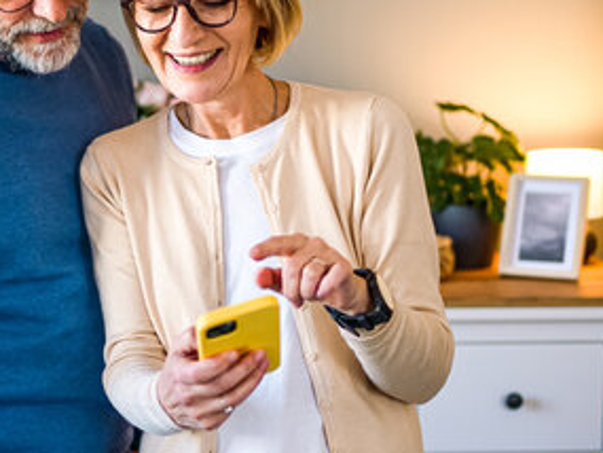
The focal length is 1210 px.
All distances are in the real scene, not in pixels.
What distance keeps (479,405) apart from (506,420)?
69 millimetres

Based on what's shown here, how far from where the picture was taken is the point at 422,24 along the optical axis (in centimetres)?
305

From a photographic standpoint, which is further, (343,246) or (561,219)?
(561,219)

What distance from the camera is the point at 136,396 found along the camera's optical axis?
1.28 metres

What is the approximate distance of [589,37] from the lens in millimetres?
3093

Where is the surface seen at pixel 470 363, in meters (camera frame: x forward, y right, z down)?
(2.62, 0.35, 0.29)

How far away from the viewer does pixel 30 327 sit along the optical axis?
4.57ft

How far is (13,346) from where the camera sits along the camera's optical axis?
1.39 m

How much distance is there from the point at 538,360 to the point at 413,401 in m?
1.32

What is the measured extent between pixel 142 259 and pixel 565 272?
5.16 feet

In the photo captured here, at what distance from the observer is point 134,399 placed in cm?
129

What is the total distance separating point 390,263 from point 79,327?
38cm

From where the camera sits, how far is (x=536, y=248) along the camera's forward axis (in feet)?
9.15

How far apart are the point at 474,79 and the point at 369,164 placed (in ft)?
5.90

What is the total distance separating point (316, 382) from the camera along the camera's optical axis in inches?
52.7

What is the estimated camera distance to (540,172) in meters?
2.94

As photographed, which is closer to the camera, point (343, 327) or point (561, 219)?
point (343, 327)

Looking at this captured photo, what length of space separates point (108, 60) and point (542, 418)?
1425 mm

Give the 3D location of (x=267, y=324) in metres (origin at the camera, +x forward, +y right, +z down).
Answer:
(1.22, -0.03, 0.10)

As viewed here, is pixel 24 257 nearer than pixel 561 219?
Yes

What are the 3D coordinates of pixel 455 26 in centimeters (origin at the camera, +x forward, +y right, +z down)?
(306, 38, -50)
